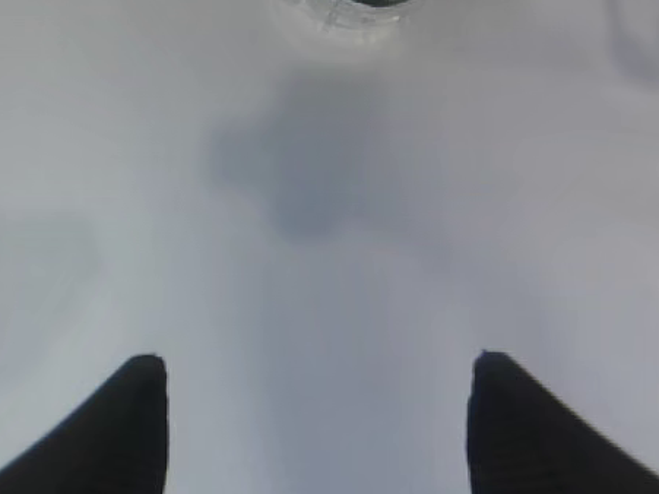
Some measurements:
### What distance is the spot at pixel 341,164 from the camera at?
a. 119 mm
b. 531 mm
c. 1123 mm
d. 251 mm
d

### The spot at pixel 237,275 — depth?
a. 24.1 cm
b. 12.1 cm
a

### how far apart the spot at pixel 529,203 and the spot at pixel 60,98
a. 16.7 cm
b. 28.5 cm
a

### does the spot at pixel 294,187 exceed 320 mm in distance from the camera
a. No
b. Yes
a

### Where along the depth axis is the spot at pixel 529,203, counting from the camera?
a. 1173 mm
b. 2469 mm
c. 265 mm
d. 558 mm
c

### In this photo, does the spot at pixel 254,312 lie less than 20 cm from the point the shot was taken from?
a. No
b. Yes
a

